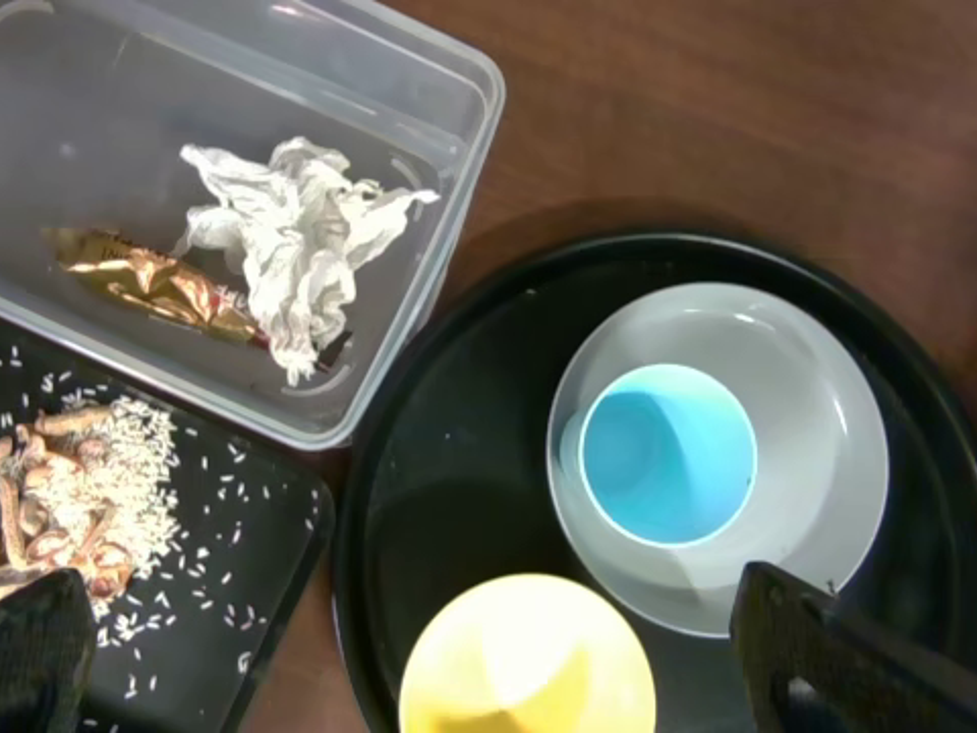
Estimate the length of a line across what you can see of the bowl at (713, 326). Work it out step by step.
Real size ≈ 18.8 cm
Edges: (560, 519), (868, 388)
Size in the image = √((868 − 560)² + (519 − 388)²) = 335 px
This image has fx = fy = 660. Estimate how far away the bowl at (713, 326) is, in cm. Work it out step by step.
Depth = focal length × real size / size in the image = 660 × 18.8 / 335 = 37.0 cm
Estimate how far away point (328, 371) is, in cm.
35.9
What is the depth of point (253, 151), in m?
0.376
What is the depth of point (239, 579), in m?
0.351
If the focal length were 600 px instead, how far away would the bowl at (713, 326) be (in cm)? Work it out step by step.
Depth = focal length × real size / size in the image = 600 × 18.8 / 335 = 33.7 cm
